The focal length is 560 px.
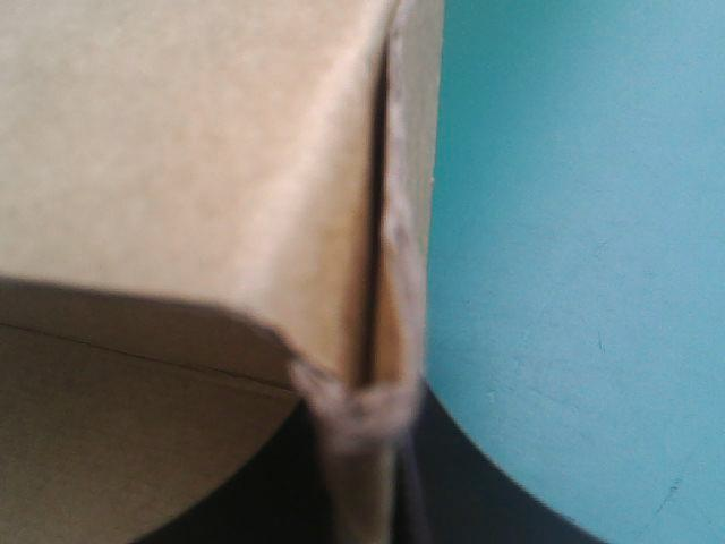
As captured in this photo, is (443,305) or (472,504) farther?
(443,305)

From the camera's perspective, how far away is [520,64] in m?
0.275

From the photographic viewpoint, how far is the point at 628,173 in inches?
9.40

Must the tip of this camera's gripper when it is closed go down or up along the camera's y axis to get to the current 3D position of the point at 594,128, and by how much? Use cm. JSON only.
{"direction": "up", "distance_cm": 8.4}

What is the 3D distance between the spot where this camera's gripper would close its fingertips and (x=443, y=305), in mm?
106

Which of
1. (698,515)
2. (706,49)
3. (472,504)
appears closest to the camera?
(472,504)

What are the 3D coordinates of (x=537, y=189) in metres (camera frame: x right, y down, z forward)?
(0.076, -0.024, 0.243)

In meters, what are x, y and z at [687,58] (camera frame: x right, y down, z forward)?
(0.148, -0.085, 0.257)

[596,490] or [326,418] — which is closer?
[326,418]

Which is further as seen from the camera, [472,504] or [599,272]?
[599,272]

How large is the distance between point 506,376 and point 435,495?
14.7 centimetres

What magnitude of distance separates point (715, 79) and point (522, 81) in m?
0.082

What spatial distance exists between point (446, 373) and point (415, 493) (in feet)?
0.464

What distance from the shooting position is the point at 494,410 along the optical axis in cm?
20.3

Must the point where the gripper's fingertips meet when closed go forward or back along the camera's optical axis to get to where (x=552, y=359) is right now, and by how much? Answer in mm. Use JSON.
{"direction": "forward", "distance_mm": 89}

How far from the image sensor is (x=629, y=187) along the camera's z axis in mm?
236

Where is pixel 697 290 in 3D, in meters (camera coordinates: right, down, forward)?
(0.128, 0.017, 0.215)

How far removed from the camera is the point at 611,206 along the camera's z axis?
0.234 m

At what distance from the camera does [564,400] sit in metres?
0.206

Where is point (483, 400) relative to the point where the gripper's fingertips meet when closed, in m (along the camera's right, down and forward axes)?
(0.043, 0.024, 0.081)

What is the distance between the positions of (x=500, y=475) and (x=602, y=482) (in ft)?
0.461

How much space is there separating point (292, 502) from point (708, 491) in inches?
7.02

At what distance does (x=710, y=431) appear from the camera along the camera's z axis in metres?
0.195

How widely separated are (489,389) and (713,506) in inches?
3.08

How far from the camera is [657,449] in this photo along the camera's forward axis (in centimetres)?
19.6

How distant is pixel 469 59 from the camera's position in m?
0.285

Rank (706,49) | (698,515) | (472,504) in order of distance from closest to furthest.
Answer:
(472,504) < (698,515) < (706,49)
